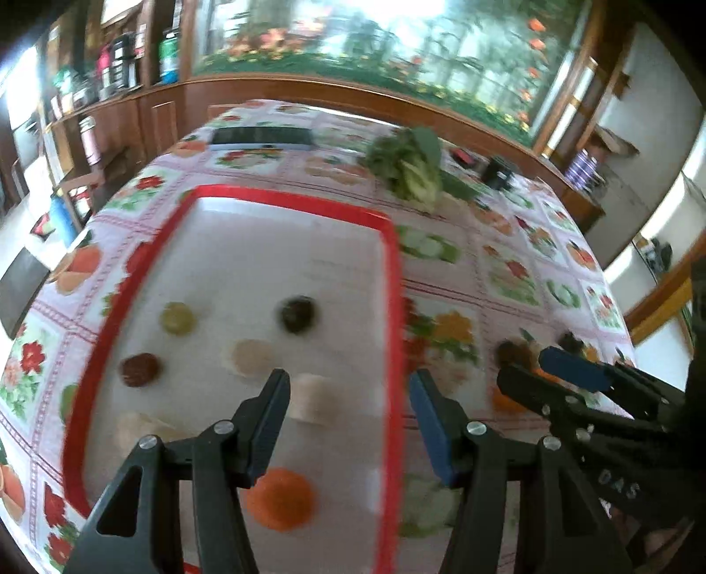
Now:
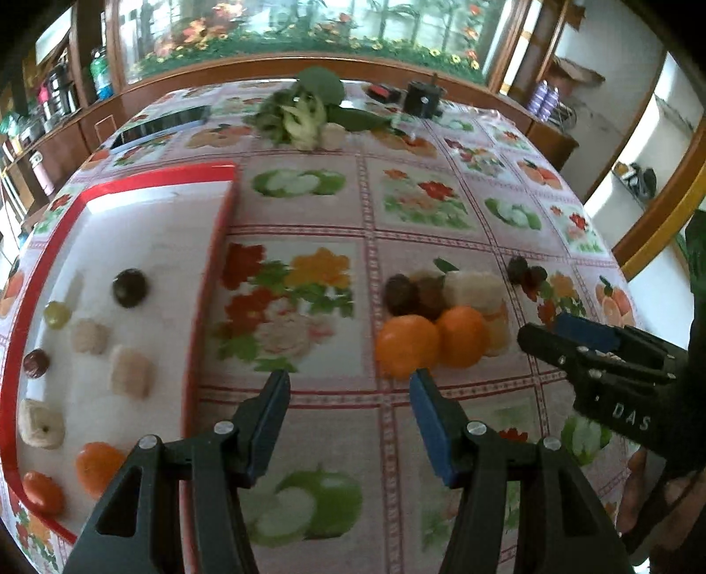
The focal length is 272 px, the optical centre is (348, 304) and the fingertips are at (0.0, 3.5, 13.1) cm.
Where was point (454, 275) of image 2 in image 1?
[533, 344]
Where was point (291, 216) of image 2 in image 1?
[427, 277]
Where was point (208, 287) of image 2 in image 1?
[393, 332]
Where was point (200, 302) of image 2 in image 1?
[390, 345]
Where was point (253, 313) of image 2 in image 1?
[413, 356]
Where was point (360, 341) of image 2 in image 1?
[484, 386]
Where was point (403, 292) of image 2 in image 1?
[510, 353]
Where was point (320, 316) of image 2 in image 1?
[458, 365]
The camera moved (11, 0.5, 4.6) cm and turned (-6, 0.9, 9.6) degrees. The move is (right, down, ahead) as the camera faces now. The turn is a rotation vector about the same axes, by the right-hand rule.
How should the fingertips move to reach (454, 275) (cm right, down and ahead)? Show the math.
Same point in image 1: (533, 344)
Lens distortion: too large to triangulate
Estimated depth ≈ 16.8 cm
Right of the camera ≈ 6.9 cm
Down from the camera ≈ -1.9 cm
From the fingertips = (right, down, depth) - fingertips = (6.9, -1.9, 16.8) - (0.0, 3.5, 13.1) = (6.9, -5.4, 3.7) cm
Between the fingers? no
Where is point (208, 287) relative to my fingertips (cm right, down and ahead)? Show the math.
Same point in image 1: (393, 332)
Lens distortion: too large to triangulate
Estimated depth ≈ 14.2 cm
Right of the camera ≈ -8.1 cm
Down from the camera ≈ -1.0 cm
From the fingertips = (right, down, depth) - fingertips = (-8.1, -1.0, 14.2) - (0.0, 3.5, 13.1) = (-8.1, -4.5, 1.1) cm
Between the fingers? no
